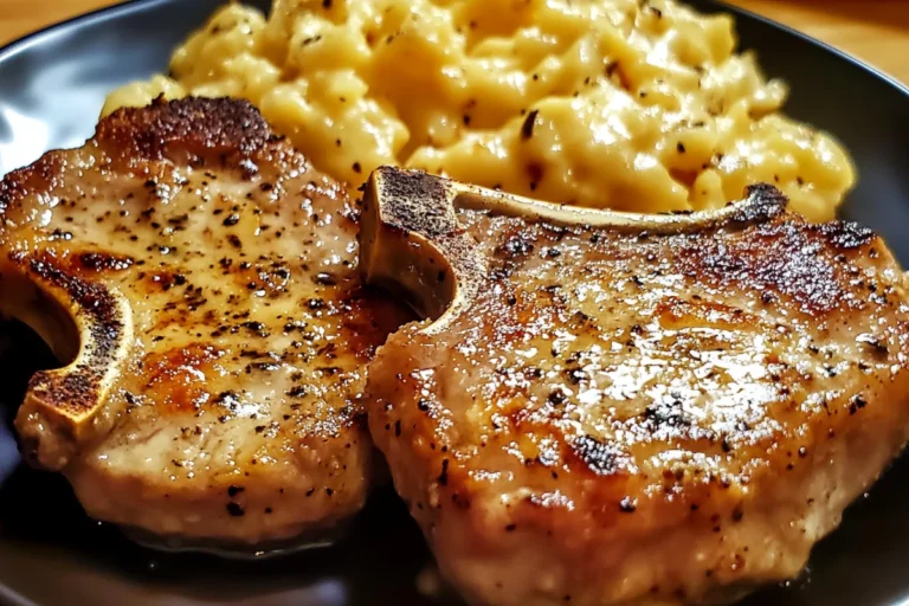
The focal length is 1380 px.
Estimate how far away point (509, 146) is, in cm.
42.1
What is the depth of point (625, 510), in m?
0.285
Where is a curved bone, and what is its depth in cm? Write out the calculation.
Position in the image: (449, 252)
Edge pixels: (360, 245), (782, 206)
Size in the image = sqrt((782 - 360)**2 + (245 - 206)**2) = 424 px
Actual size ~ 10.5 cm
Distance from the camera = focal length * actual size / size in the image = 1380 * 10.5 / 424 = 34.2 cm
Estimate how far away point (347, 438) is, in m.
0.316
